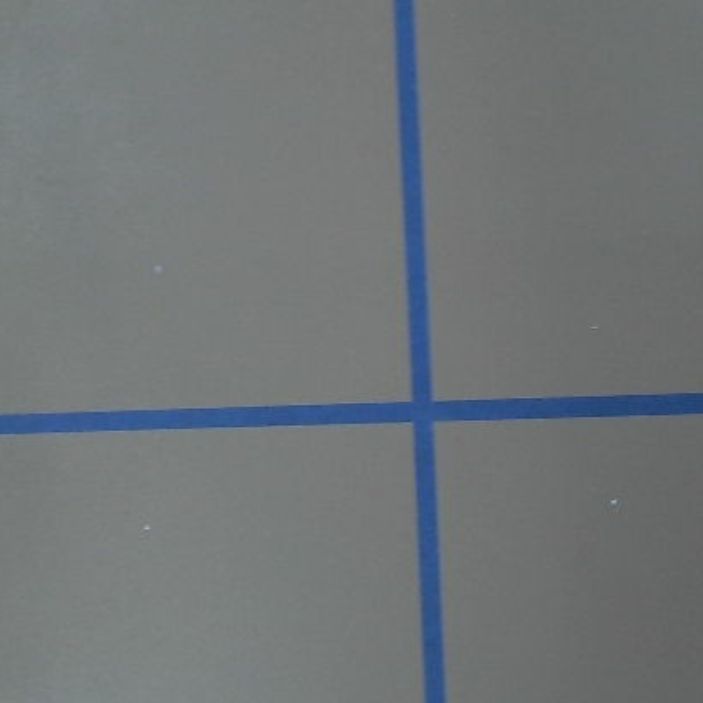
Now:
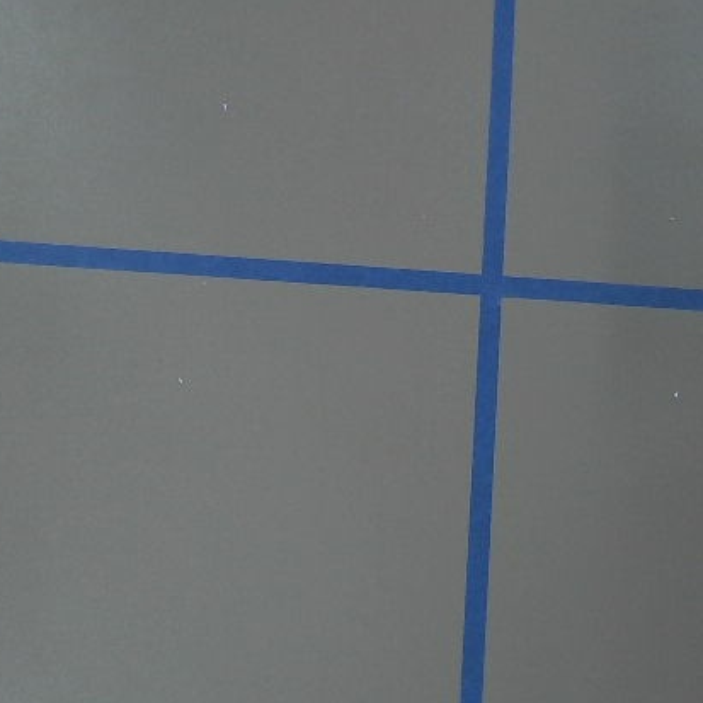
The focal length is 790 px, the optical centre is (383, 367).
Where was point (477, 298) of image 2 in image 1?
[410, 425]
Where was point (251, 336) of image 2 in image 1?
[205, 480]
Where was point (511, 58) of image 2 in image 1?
[422, 189]
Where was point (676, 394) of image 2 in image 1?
[612, 499]
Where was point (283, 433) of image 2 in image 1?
[243, 566]
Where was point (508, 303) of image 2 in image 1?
[440, 427]
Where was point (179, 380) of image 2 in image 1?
[146, 526]
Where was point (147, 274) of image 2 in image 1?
[108, 433]
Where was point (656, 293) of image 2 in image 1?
[584, 403]
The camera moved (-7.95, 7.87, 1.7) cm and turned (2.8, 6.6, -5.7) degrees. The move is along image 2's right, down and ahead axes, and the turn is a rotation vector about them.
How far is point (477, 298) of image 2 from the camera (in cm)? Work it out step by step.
Match in image 1: (410, 425)
Lens distortion: small
With the camera's turn undone = (410, 425) rotated by (-2.8, -6.6, 5.7) degrees = (311, 462)
Parallax in x = 311 - 477 = -166 px
Pixels from centre = 311 - 383 = -72 px
Depth = (focal length × move right - pixels from centre × move ahead) / parallax = (790 × (-7.95) - (-72) × 1.7) / (-166) = (-6280.5 - (-122.4)) / (-166) = -6158.1 / (-166) = 37.1 cm
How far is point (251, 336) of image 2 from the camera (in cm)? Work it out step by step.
Match in image 1: (205, 480)
Lens distortion: small
With the camera's turn undone = (205, 480) rotated by (-2.8, -6.6, 5.7) degrees = (92, 501)
Parallax in y = 501 - 336 = 165 px
Pixels from centre = 501 - 367 = 134 px
Depth = (focal length × move down - pixels from centre × move ahead) / parallax = (790 × 7.87 - 134 × 1.7) / 165 = (6217.3 - 227.8) / 165 = 5989.5 / 165 = 36.3 cm
